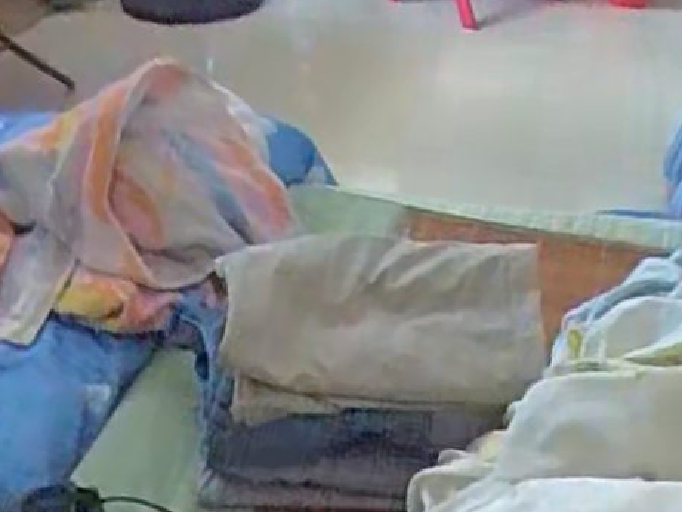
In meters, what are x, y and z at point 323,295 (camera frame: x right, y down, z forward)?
(-0.014, 0.031, 0.781)

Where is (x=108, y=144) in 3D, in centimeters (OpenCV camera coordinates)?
(-22.8, -11.0, 97.8)

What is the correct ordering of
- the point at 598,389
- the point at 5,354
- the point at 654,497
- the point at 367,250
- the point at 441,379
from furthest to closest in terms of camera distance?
the point at 5,354, the point at 367,250, the point at 441,379, the point at 598,389, the point at 654,497

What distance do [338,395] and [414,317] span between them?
4.21 inches

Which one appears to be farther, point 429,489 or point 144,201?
point 144,201

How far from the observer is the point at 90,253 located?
982 mm

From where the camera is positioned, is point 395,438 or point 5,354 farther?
point 5,354

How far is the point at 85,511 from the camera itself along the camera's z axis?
30.08 inches

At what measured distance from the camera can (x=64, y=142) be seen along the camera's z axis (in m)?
0.995

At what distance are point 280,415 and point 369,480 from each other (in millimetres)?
94

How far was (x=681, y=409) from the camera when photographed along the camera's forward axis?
56.2 centimetres

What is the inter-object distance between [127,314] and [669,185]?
1.349 m

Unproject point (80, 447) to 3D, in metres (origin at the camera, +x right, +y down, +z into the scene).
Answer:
(-0.225, 0.166, 0.868)

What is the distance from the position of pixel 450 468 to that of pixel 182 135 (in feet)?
1.592

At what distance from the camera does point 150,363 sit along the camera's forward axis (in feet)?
3.003

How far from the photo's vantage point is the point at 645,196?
1.880 meters

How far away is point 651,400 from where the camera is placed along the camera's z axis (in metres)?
0.569

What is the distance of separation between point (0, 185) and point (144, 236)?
169 millimetres

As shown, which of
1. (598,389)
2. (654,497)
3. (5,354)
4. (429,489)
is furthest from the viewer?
(5,354)

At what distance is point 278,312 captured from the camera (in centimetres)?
79.5

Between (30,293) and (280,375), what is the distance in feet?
1.234

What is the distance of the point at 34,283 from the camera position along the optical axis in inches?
39.41
